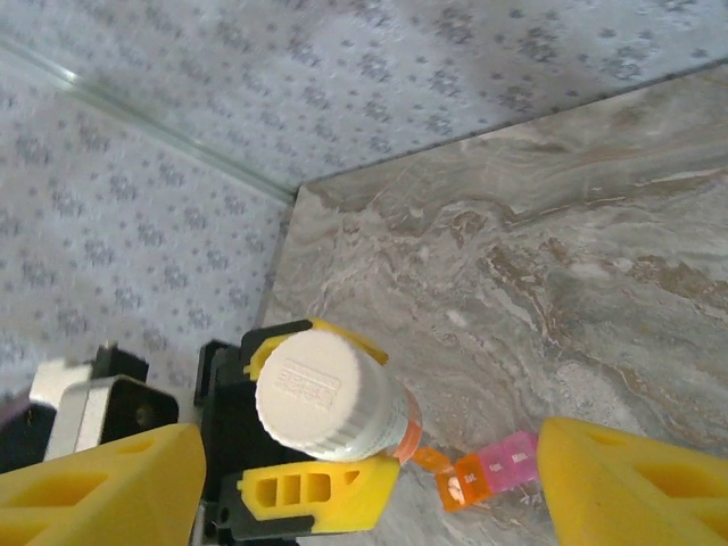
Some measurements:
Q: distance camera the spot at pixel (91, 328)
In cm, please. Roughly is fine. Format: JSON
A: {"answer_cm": 71}
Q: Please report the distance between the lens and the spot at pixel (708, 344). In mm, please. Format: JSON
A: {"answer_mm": 349}
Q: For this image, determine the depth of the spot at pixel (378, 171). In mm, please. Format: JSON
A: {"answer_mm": 737}
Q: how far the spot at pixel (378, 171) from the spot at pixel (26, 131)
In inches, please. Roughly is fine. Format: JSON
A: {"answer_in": 21}
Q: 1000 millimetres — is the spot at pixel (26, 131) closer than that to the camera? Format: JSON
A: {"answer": true}
